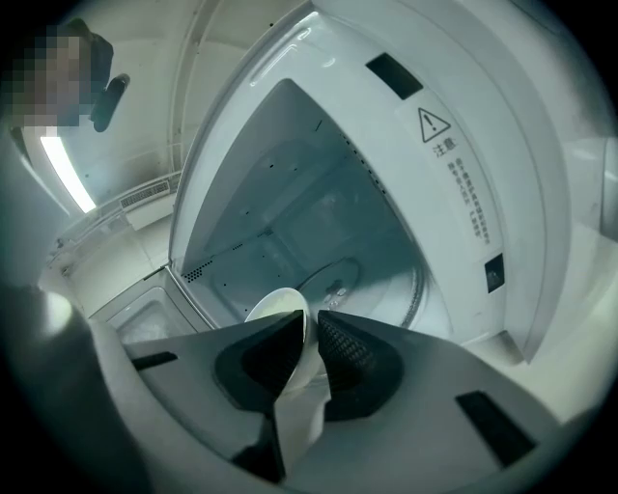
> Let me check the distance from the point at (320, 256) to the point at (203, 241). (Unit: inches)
10.4
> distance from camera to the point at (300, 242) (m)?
0.375
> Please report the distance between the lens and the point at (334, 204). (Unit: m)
0.304
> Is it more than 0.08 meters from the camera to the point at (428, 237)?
nope
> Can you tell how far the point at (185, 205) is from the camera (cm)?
10.2
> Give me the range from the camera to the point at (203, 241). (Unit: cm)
14.7
